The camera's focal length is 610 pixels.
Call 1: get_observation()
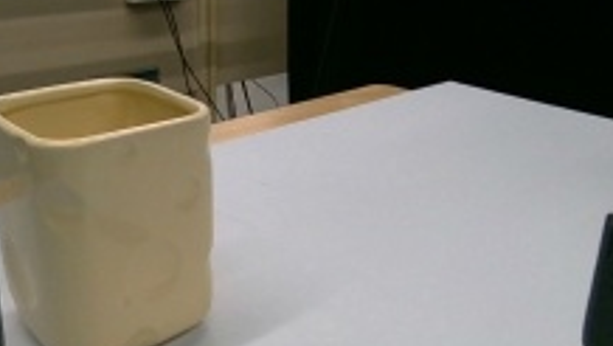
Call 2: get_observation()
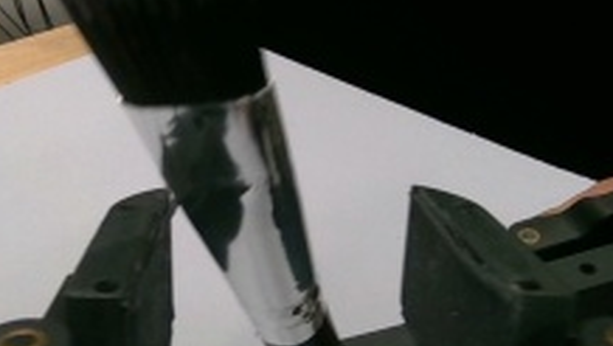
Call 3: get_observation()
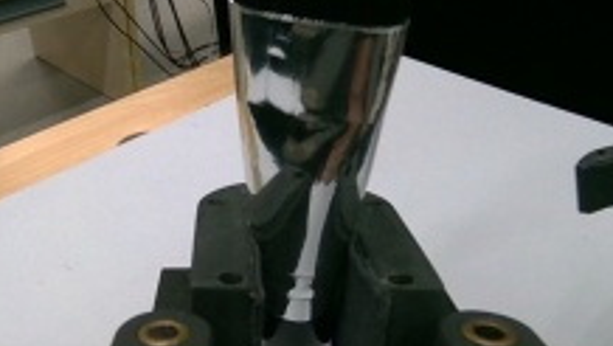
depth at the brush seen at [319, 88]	0.070 m
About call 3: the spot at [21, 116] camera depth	1.684 m
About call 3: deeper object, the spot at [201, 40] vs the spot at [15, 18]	the spot at [201, 40]
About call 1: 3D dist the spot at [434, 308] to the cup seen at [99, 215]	0.183 m
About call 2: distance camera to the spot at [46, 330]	0.067 m
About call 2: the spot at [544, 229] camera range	0.156 m
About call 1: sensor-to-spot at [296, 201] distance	0.438 m
